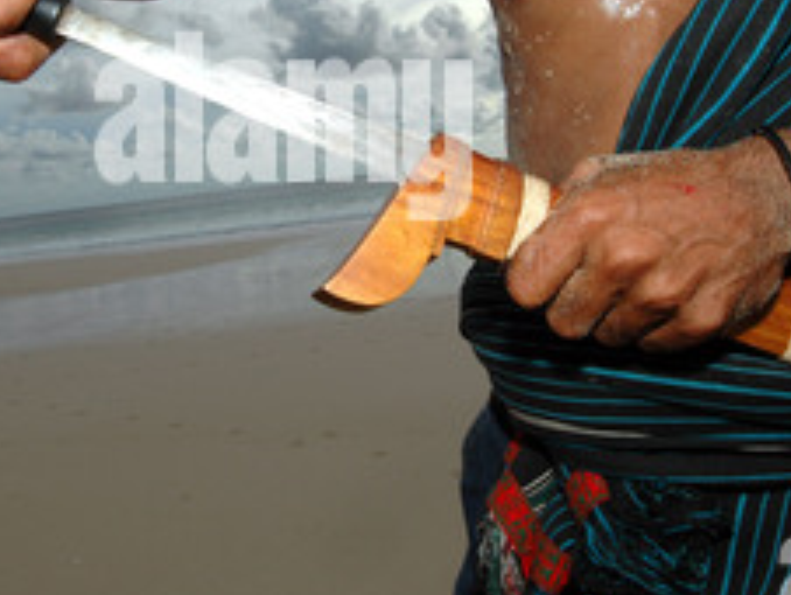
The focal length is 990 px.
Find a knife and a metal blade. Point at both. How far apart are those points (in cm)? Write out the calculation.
Knife: pixel (421, 197), depth ≈ 44.3 cm
Metal blade: pixel (250, 96), depth ≈ 48.0 cm
Offset across the image ≈ 9.2 cm
Depth offset = 48.0 - 44.3 = 3.7 cm
Straight-line distance = √(offset across the image² + depth offset²) = √(9.2² + 3.7²) = 9.9 cm
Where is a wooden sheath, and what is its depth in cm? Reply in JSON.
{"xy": [516, 208], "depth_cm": 44.8}
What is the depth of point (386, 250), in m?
0.448
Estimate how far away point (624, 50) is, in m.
0.603
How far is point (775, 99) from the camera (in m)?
0.508
